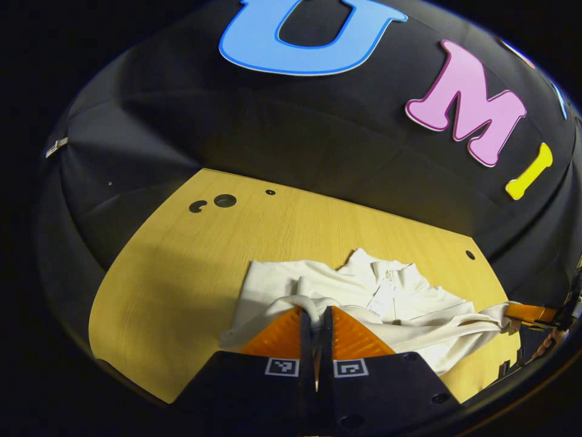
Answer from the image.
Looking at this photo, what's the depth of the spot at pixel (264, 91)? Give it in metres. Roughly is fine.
About 0.30 m from the camera.
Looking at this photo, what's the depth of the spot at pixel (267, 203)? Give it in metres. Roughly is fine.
About 0.48 m from the camera.
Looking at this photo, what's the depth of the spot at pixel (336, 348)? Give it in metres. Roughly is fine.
About 0.08 m from the camera.
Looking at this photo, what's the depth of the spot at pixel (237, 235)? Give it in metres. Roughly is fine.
About 0.38 m from the camera.
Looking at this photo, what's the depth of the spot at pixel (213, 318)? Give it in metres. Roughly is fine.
About 0.23 m from the camera.
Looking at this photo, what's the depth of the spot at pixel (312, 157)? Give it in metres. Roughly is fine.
About 0.44 m from the camera.
